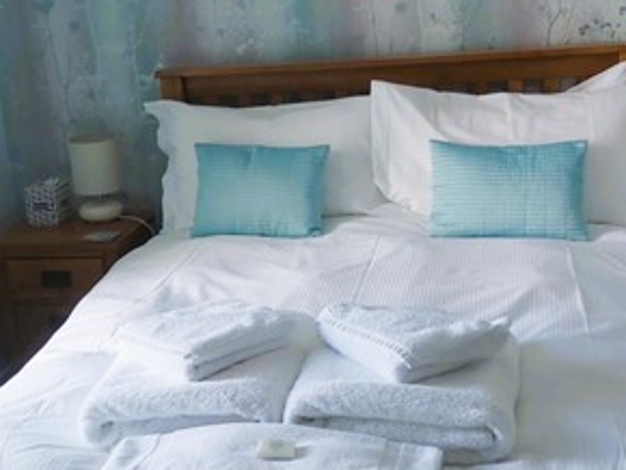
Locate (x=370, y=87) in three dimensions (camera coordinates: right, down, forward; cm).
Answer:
(17, -45, 327)

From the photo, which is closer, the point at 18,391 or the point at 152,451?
the point at 152,451

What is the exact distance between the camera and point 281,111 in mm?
3201

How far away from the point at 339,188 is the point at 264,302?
728mm

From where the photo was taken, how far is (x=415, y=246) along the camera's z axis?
9.13ft

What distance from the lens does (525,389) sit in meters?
1.95

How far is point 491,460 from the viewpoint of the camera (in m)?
1.70

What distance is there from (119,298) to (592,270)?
1.14m

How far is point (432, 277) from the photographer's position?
2.56 m

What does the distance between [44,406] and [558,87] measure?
192 cm

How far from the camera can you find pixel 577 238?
281 cm

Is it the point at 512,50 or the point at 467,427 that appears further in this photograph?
the point at 512,50

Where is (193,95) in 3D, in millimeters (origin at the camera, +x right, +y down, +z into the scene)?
(-378, -440, 3408)

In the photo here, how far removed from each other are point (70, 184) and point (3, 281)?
1.49 ft

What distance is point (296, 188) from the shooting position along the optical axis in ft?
9.89

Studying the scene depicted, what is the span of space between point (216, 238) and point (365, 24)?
0.85 meters

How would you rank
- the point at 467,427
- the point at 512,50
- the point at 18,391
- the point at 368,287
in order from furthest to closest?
1. the point at 512,50
2. the point at 368,287
3. the point at 18,391
4. the point at 467,427

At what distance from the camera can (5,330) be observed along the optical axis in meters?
3.44

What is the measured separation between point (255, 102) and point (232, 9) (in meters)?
0.30

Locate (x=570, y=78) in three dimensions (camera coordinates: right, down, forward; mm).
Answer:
(778, -472, 3244)

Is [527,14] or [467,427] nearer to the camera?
[467,427]

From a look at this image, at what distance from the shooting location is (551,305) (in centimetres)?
234

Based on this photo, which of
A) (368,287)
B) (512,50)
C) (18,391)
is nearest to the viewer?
(18,391)
